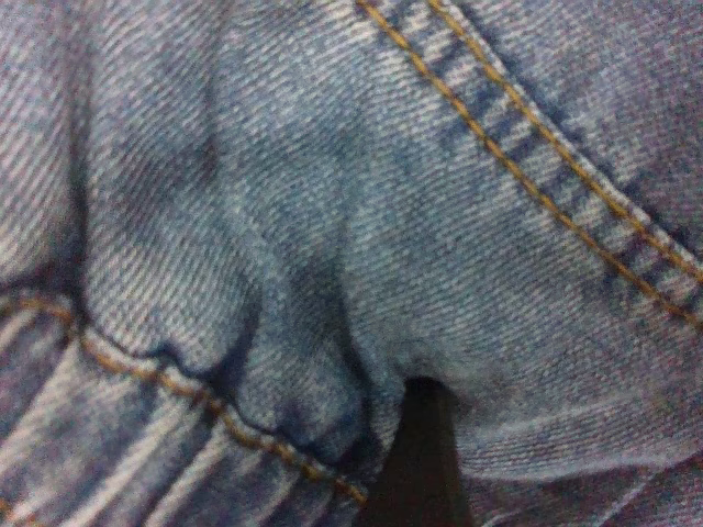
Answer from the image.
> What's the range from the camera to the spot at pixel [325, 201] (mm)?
118mm
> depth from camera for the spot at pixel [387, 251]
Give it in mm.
117mm
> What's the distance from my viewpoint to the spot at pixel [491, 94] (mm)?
115mm
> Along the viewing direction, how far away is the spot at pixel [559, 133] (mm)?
114mm
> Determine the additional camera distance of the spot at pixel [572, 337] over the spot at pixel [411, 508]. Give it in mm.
35mm
